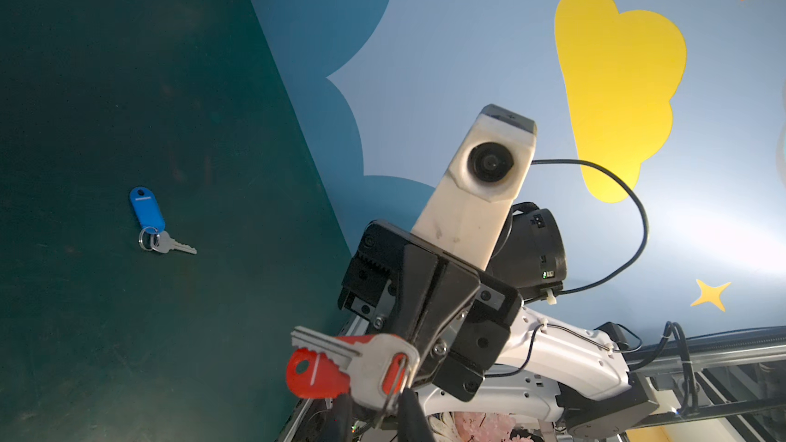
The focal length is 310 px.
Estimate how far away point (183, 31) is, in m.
0.43
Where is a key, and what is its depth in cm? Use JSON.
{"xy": [163, 243], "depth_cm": 32.4}
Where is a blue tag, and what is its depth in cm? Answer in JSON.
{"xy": [145, 204], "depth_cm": 31.5}
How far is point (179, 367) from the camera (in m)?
0.31
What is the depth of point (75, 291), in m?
0.25
